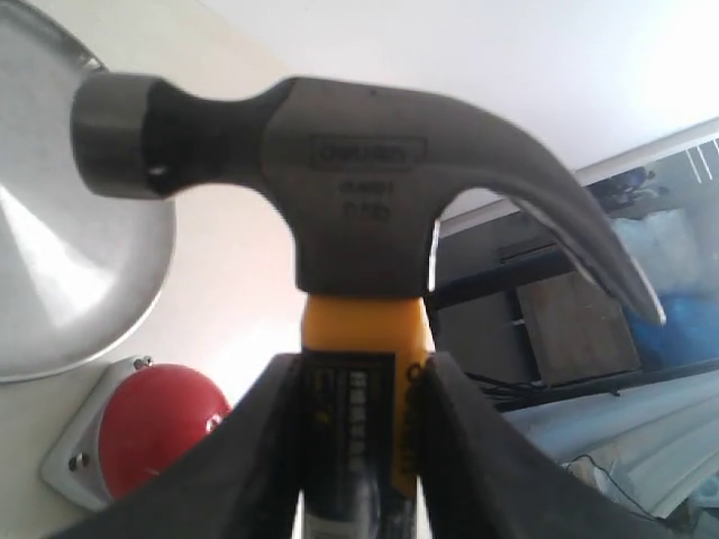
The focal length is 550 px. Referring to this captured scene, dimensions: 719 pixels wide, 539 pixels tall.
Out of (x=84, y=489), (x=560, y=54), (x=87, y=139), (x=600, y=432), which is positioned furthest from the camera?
(x=600, y=432)

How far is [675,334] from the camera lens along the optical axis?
2.906 meters

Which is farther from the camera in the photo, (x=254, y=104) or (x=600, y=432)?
(x=600, y=432)

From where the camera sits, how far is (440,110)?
3.73 inches

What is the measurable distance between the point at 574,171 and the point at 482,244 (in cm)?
226.9

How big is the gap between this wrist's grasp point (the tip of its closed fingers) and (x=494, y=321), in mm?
3317

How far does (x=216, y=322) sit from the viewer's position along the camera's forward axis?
0.462 meters

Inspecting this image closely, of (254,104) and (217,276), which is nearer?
(254,104)

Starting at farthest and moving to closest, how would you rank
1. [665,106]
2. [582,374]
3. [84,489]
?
[582,374], [665,106], [84,489]

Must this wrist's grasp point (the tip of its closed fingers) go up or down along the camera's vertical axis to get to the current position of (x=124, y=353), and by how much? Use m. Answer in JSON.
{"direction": "down", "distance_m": 0.042}

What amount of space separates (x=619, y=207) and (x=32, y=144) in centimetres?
326.0

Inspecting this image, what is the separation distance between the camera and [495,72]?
84.5 cm

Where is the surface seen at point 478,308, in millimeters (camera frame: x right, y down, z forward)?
(689, 366, 3168)

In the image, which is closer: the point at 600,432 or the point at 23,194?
the point at 23,194

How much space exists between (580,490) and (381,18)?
2.296 ft

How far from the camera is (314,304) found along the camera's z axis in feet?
0.334

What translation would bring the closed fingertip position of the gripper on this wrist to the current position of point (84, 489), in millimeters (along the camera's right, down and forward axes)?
(-150, 101, 184)

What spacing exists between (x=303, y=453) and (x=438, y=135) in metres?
0.067

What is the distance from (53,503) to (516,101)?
852 millimetres

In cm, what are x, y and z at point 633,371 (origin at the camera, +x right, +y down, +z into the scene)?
(150.7, 69.4, 305.4)

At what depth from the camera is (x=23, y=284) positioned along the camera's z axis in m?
0.335

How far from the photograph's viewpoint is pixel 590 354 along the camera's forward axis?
3.171 metres

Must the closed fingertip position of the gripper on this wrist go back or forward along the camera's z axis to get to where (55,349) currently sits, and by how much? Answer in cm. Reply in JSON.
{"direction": "forward", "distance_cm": 21.3}

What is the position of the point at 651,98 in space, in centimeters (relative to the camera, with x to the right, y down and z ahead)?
(52.7, -26.3, 100.4)

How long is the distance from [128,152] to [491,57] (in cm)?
79.9

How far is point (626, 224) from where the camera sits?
10.251 ft

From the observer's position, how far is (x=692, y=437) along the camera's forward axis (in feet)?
5.641
